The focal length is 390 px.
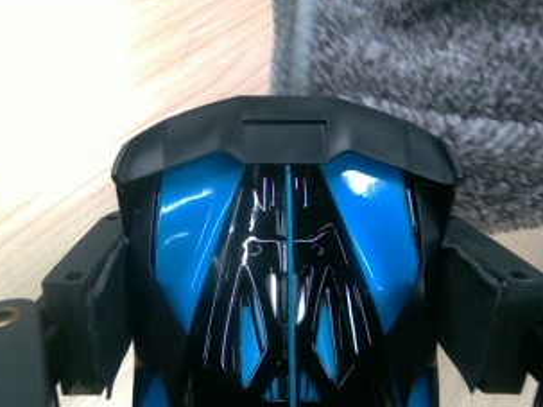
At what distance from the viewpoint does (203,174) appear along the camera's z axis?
0.243ft

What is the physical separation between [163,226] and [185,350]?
2.5 cm

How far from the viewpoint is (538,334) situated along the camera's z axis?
0.07 metres

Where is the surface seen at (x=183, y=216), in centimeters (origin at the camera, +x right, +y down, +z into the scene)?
(-1.7, 0.2, 7.3)

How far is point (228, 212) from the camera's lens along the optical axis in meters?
0.07

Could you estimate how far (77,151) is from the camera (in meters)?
0.22

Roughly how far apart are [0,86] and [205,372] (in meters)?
0.26

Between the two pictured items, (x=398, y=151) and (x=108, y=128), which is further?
(x=108, y=128)

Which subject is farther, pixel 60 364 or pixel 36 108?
pixel 36 108

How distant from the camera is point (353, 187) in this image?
0.252 feet

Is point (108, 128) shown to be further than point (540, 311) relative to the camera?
Yes

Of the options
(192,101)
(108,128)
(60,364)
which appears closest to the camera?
(60,364)

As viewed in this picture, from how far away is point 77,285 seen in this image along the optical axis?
0.06m

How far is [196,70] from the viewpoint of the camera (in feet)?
0.92

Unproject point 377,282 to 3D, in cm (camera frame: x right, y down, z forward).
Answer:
(2.0, 1.5, 7.7)

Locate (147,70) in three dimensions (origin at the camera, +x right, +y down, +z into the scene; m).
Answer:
(-0.089, -0.095, 0.272)

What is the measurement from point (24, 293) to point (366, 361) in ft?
0.53

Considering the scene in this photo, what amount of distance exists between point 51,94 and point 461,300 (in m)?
0.26

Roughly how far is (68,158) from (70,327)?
0.18 meters

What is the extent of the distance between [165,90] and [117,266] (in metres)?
0.21

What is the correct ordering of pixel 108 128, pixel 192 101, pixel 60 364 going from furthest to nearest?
pixel 192 101 > pixel 108 128 > pixel 60 364

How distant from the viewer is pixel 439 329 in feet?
0.27

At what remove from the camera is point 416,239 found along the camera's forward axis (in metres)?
0.08
